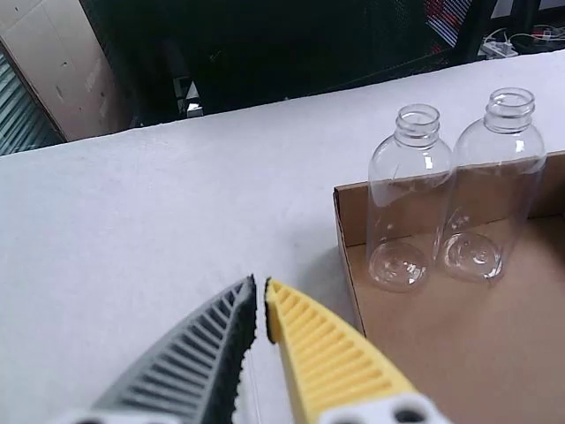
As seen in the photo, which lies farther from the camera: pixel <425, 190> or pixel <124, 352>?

pixel <124, 352>

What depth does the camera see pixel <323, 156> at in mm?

360

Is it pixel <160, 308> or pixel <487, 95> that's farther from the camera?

pixel <487, 95>

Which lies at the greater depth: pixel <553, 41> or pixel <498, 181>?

pixel <553, 41>

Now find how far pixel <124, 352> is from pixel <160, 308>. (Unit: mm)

33

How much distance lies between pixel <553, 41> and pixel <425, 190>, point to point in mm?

2154

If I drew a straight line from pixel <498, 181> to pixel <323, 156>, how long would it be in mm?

181

